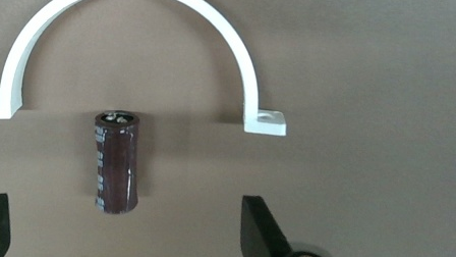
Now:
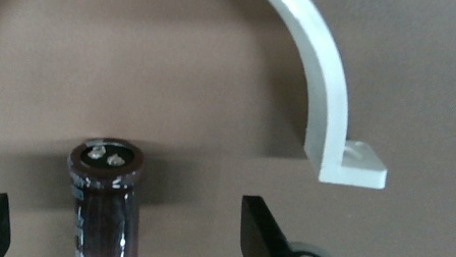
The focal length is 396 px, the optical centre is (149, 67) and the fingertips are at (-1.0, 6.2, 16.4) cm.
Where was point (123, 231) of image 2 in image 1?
[127, 163]
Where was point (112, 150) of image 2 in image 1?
[120, 115]
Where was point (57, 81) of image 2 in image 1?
[87, 74]
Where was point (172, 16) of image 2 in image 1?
[155, 35]
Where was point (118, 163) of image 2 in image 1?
[123, 122]
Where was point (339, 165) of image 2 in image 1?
[255, 121]
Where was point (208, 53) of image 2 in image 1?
[177, 57]
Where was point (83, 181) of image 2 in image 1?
[102, 130]
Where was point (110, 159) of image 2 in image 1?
[118, 119]
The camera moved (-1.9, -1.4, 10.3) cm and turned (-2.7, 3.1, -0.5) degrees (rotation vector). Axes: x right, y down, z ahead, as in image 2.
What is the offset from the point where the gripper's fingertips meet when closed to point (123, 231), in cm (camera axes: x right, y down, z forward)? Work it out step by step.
Match in image 1: (127, 163)
Lens distortion: small
Without the rotation = (127, 163) rotated by (2.7, -3.1, 0.5) degrees = (105, 144)
Disparity in y = 144 − 231 = -87 px
Pixels from centre = 144 − 67 = 77 px
Depth = (focal length × move down − pixels from centre × move ahead) ÷ disparity = (396 × (-1.4) − 77 × 10.3) ÷ (-87) = (-554.4 − 793.1) ÷ (-87) = -1347.5 ÷ (-87) = 15.5 cm
Right of the camera = (x − centre x) × depth ÷ focal length = (123 − 149) × 15.5 ÷ 396 = -1.0 cm
Down from the camera = (y − centre y) × depth ÷ focal length = (231 − 67) × 15.5 ÷ 396 = 6.4 cm
Offset = (right, down, depth) − fingertips = (-1.0, 6.4, 15.5) − (-1.0, 6.2, 16.4) = (0.0, 0.2, -0.9) cm
Would the fingertips close on that exact spot? yes
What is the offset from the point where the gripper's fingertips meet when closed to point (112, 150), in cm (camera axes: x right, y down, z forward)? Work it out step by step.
Match in image 1: (120, 115)
Lens distortion: small
Without the rotation = (120, 115) rotated by (2.7, -3.1, 0.5) degrees = (98, 96)
Disparity in y = 96 − 150 = -54 px
Pixels from centre = 96 − 67 = 29 px
Depth = (focal length × move down − pixels from centre × move ahead) ÷ disparity = (396 × (-1.4) − 29 × 10.3) ÷ (-54) = (-554.4 − 298.7) ÷ (-54) = -853.1 ÷ (-54) = 15.8 cm
Right of the camera = (x − centre x) × depth ÷ focal length = (112 − 149) × 15.8 ÷ 396 = -1.5 cm
Down from the camera = (y − centre y) × depth ÷ focal length = (150 − 67) × 15.8 ÷ 396 = 3.3 cm
Offset = (right, down, depth) − fingertips = (-1.5, 3.3, 15.8) − (-1.0, 6.2, 16.4) = (-0.5, -2.9, -0.6) cm
Would the fingertips close on that exact spot? no
